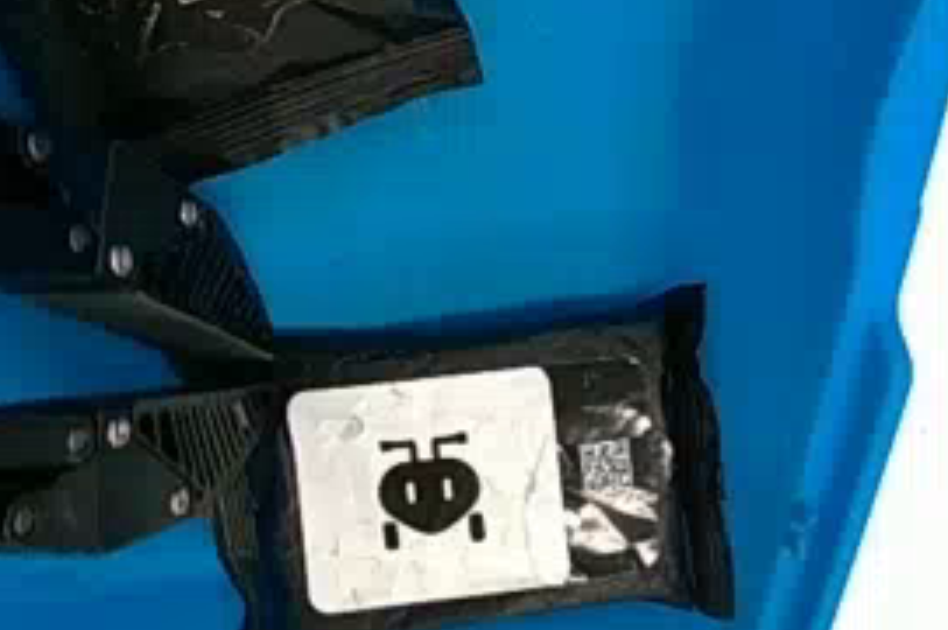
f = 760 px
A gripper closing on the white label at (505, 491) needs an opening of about 6.3 centimeters.
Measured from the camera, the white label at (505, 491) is 18.9 centimeters away.
